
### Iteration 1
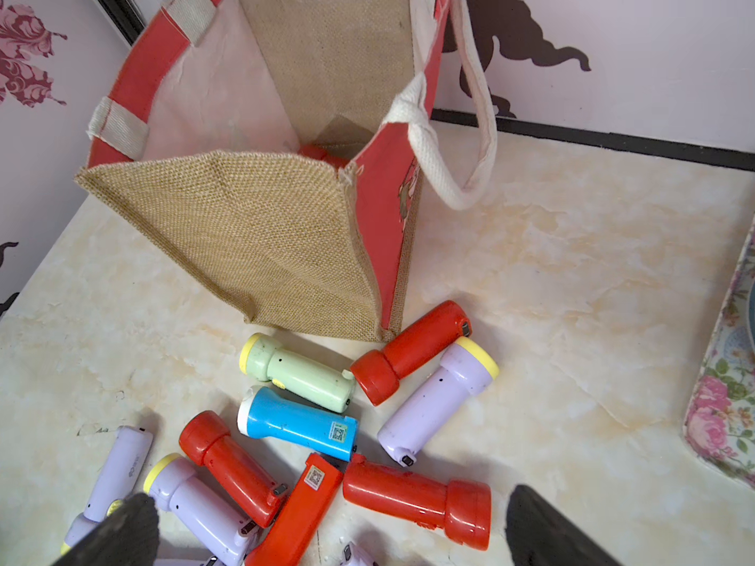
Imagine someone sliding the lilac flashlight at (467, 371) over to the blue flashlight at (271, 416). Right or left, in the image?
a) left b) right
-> a
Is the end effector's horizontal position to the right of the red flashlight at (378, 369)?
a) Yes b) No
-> b
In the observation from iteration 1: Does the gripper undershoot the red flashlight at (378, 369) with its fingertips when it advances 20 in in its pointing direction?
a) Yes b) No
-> b

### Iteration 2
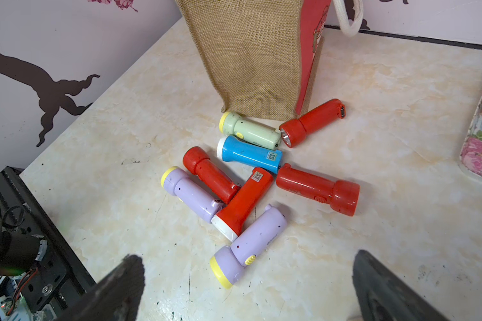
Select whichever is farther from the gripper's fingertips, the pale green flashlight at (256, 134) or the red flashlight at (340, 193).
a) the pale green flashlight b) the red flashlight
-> a
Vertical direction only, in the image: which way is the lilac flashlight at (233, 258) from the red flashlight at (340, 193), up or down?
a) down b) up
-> a
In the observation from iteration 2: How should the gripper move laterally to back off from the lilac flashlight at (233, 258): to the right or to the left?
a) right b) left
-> a

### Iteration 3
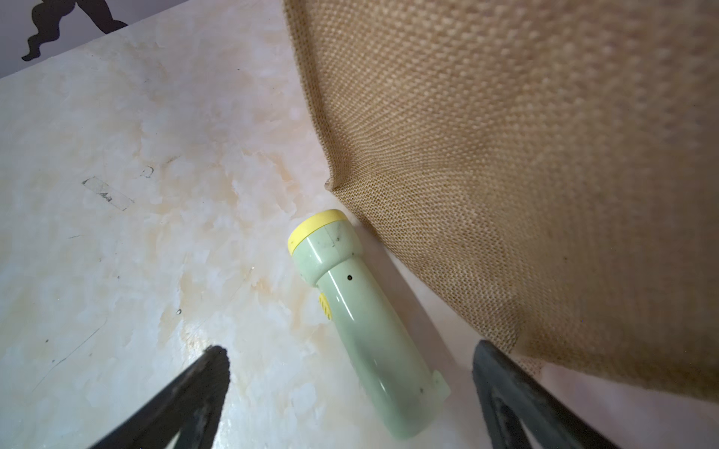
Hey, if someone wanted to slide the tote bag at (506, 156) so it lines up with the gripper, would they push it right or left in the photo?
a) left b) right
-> a
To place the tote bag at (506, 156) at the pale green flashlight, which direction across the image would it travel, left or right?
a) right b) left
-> b
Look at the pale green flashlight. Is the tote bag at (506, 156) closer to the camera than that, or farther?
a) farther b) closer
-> b
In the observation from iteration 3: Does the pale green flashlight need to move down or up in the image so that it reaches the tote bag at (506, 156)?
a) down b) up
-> b
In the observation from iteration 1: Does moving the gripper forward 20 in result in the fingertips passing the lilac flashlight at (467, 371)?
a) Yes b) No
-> a
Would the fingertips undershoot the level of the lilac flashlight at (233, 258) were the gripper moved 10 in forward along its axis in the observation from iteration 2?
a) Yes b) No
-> b
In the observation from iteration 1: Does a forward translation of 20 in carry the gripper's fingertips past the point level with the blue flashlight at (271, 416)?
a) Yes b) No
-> a
